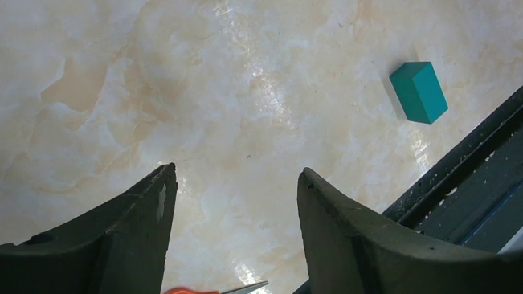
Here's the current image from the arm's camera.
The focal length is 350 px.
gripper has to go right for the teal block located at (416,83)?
Yep
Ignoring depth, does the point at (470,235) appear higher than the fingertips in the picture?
Nope.
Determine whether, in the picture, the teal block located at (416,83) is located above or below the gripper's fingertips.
In the picture, the teal block located at (416,83) is above the gripper's fingertips.
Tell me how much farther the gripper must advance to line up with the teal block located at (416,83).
137 mm in the pointing direction.
